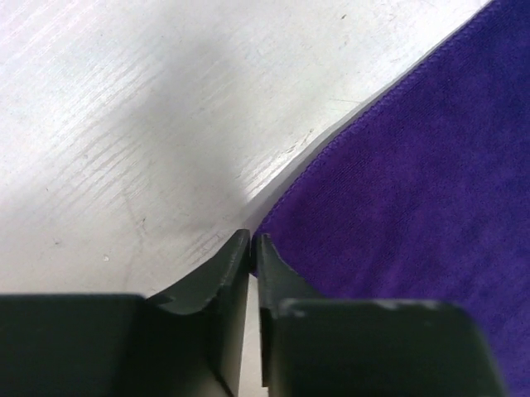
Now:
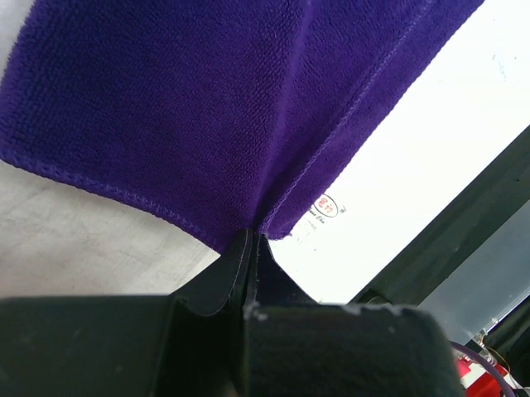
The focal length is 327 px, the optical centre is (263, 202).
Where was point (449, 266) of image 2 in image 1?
out of view
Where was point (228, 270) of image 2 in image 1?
on the gripper
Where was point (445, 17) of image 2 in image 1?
out of view
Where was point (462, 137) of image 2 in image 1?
out of view
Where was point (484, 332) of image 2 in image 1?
out of view
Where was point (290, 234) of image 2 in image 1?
out of view
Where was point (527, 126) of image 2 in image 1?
out of view
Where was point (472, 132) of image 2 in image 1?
out of view
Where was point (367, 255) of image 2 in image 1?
out of view
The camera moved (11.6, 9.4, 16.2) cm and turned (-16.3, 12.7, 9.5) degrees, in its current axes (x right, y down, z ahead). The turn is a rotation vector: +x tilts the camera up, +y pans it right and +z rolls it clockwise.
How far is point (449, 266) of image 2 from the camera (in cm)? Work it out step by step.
Match in image 1: out of view, so can't triangulate
Depth by eye: about 36.9 cm
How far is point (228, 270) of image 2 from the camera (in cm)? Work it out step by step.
Match in image 1: it moves with the camera, so can't triangulate
Depth by eye: about 9.6 cm
